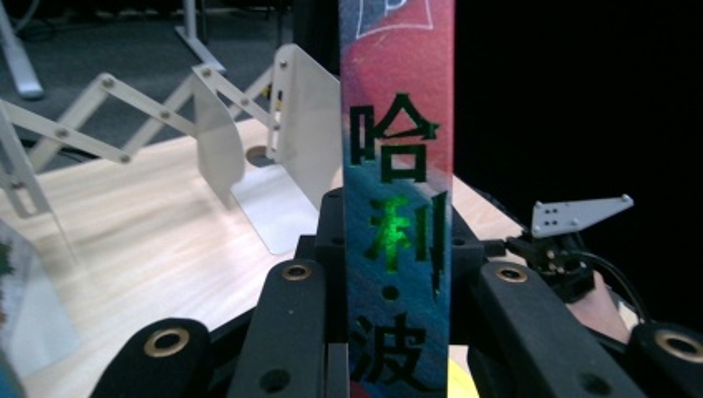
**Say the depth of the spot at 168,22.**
Around 1.999 metres.

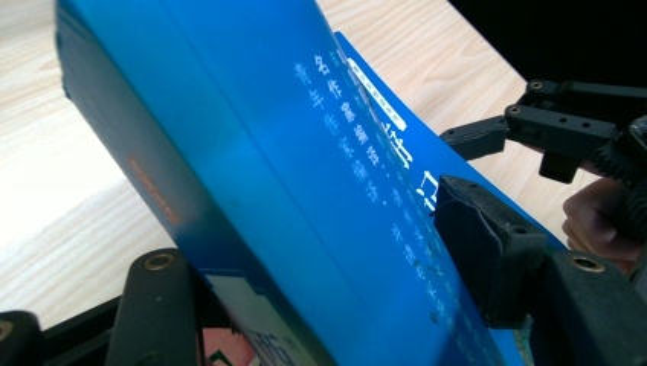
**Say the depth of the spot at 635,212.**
Around 0.152 metres.

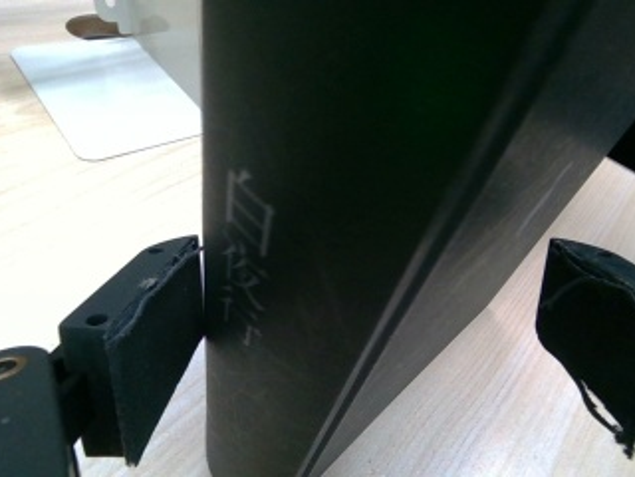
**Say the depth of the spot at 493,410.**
Around 0.183 metres.

